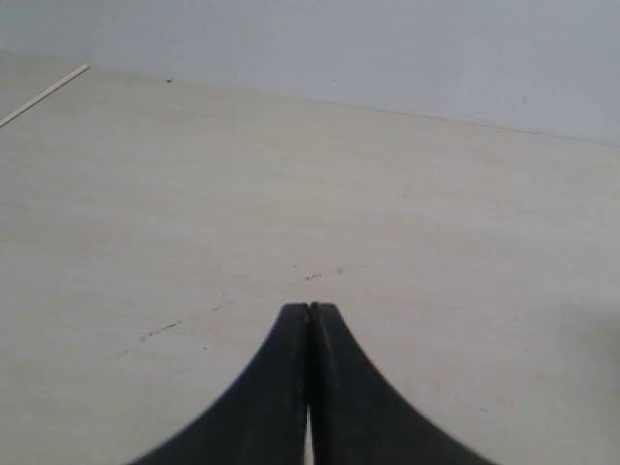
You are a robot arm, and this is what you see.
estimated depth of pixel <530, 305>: 383 mm
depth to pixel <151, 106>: 604 mm
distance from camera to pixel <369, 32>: 595 mm
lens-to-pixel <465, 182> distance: 531 mm
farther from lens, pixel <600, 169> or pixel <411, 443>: Pixel <600, 169>
